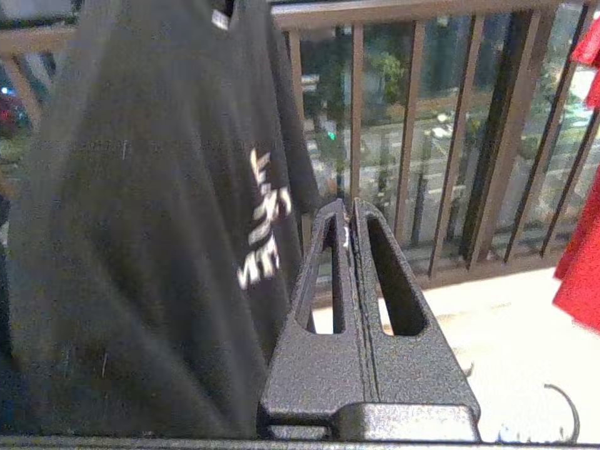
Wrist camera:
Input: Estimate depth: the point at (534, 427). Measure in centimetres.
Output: In this image, the depth of the point at (534, 427) is roughly 84.3 centimetres.
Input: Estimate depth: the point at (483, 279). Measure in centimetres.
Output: In this image, the depth of the point at (483, 279) is roughly 124.5 centimetres.
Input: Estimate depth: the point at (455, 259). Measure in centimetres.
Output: In this image, the depth of the point at (455, 259) is roughly 128.1 centimetres.
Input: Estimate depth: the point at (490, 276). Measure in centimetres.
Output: In this image, the depth of the point at (490, 276) is roughly 124.5 centimetres.
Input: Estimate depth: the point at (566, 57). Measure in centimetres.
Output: In this image, the depth of the point at (566, 57) is roughly 93.4 centimetres.
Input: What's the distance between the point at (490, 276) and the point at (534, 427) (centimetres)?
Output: In the real scene, the point at (490, 276) and the point at (534, 427) are separated by 49.4 centimetres, point to point.
